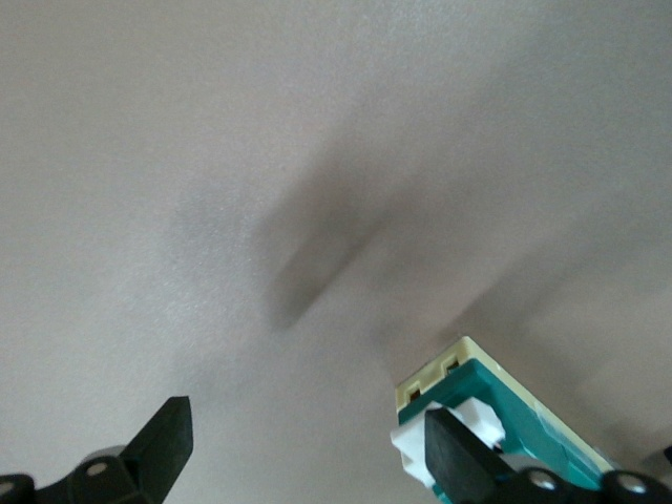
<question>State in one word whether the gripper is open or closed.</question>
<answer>Open</answer>
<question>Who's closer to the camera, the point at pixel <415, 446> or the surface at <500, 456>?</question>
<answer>The surface at <500, 456>.</answer>
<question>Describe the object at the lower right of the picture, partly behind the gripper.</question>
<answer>It is a boxy teal and cream object with a white piece on its near side.</answer>
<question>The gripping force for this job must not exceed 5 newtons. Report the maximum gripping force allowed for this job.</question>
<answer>The maximum gripping force allowed is 5 newtons.</answer>
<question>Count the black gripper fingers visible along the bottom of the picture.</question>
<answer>Two fingers</answer>
